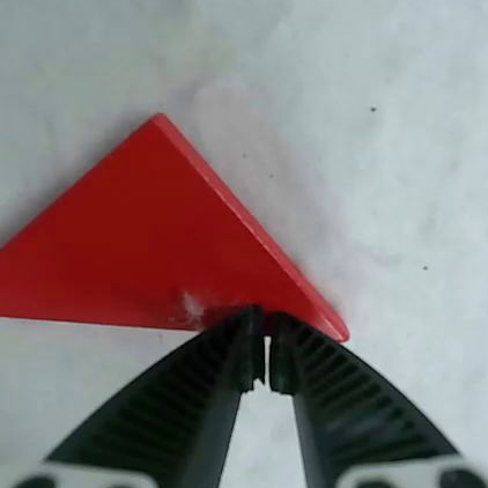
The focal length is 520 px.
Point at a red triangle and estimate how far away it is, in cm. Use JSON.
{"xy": [127, 237], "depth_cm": 11.3}
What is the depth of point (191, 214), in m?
0.11
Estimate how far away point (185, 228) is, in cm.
11.2
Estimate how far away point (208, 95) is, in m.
0.11
